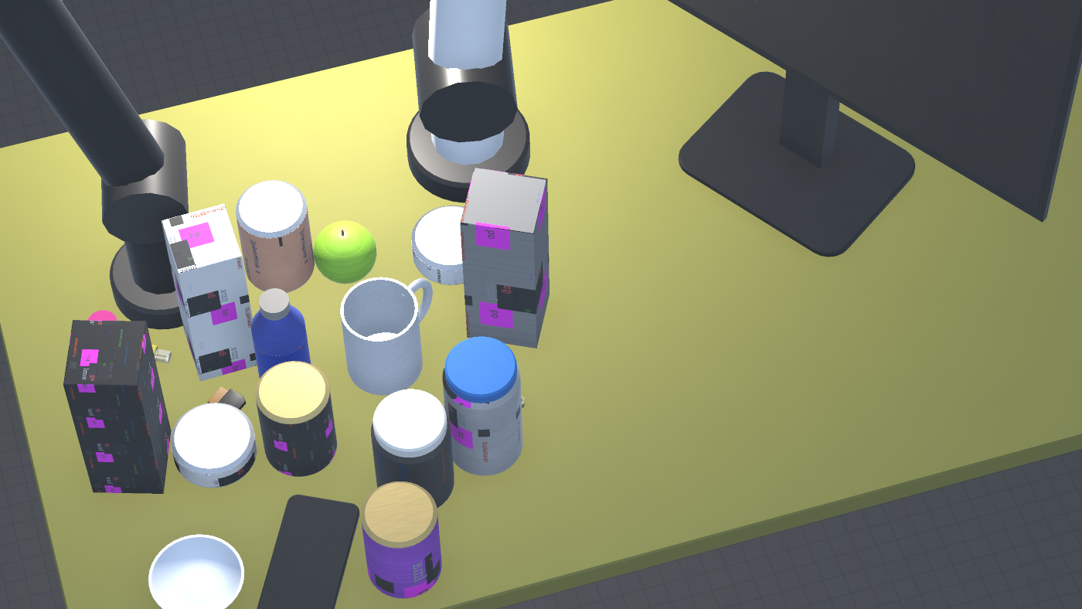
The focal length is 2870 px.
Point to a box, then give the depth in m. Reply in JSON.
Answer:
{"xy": [117, 406], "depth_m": 2.772}

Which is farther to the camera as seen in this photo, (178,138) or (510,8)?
(510,8)

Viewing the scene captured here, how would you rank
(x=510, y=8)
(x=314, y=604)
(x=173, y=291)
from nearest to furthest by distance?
(x=314, y=604), (x=173, y=291), (x=510, y=8)

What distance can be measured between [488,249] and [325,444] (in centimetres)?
25.7

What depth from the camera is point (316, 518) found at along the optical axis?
2.882 metres

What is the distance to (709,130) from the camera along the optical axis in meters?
3.149

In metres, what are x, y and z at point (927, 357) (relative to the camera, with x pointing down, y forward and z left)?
(0.055, 2.991, -0.403)

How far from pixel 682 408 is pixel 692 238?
0.216 metres

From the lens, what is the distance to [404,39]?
13.904 ft

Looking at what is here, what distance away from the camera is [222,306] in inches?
113.79

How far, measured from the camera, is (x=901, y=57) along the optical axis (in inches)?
112.82

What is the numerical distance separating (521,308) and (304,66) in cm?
135.3

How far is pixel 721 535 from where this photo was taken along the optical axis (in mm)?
2879

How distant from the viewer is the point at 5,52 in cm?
423.4

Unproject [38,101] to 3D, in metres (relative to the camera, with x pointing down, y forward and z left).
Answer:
(-0.296, 4.181, 0.732)

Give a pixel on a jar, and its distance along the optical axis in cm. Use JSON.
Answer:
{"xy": [413, 443], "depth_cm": 279.4}

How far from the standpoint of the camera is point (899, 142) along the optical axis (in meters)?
3.150

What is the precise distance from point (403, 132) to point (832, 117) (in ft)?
1.559
